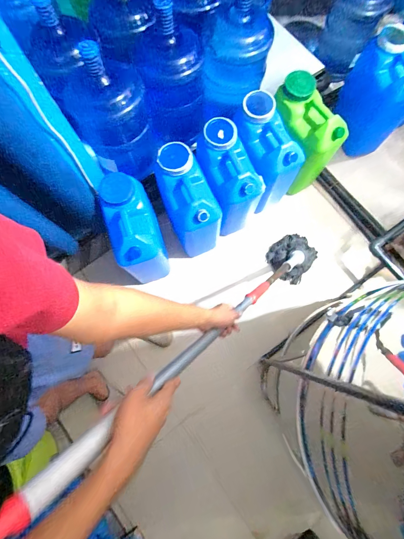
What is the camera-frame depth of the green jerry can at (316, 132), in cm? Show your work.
Opposite edges: (297, 70), (312, 183)
Physical size parallel to the image plane ≈ 49.1 cm
Size in the image = √((312 − 297)² + (183 − 70)²) = 114 px
Focal length ≈ 270 px
Depth = focal length × physical size / size in the image = 270 × 49.1 / 114 = 116.3 cm
